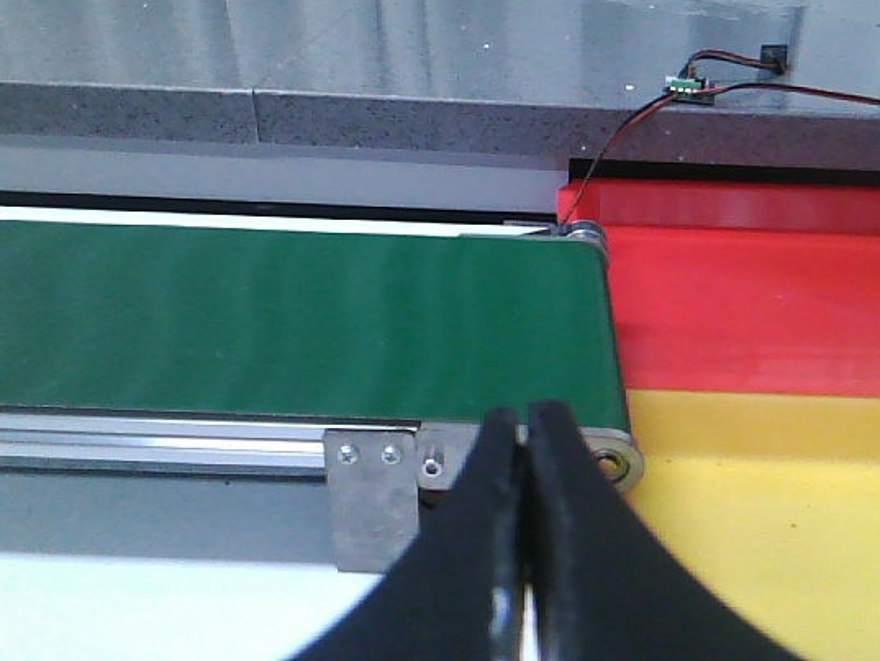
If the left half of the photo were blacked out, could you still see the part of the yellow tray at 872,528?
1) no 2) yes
2)
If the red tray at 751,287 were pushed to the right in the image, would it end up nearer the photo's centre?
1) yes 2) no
2)
